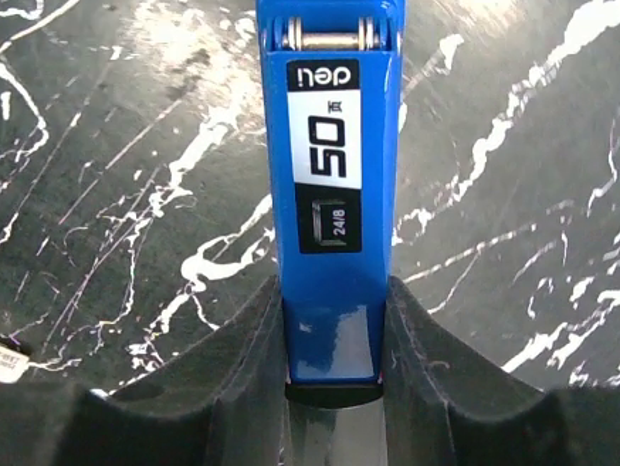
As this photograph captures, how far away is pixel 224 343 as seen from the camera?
9.7cm

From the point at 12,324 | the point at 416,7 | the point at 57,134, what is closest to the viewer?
the point at 416,7

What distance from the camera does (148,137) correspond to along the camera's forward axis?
215 mm

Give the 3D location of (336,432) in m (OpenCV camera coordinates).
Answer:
(0.007, 0.050, 0.141)

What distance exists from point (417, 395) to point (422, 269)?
0.180 m

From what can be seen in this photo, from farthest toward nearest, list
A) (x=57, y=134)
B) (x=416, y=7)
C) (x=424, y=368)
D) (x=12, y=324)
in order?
(x=12, y=324) > (x=57, y=134) > (x=416, y=7) > (x=424, y=368)

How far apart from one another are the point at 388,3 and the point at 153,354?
0.222 metres

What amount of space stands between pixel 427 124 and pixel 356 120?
4.56 inches

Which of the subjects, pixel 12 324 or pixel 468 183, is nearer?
pixel 468 183

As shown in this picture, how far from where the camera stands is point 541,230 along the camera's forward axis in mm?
239

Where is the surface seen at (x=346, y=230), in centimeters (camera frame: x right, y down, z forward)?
(0.8, 0.0, 11.6)

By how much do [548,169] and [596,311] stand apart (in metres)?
0.088

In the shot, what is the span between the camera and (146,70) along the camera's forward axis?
0.201 metres

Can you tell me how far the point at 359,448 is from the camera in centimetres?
14.6

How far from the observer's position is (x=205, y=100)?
0.681ft

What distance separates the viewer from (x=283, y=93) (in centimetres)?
10.3

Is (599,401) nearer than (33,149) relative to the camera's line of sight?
Yes

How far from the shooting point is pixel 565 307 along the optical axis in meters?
0.263

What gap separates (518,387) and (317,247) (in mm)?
54

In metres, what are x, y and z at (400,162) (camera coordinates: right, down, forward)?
(0.037, -0.028, 0.222)

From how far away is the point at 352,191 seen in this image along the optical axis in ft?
0.366
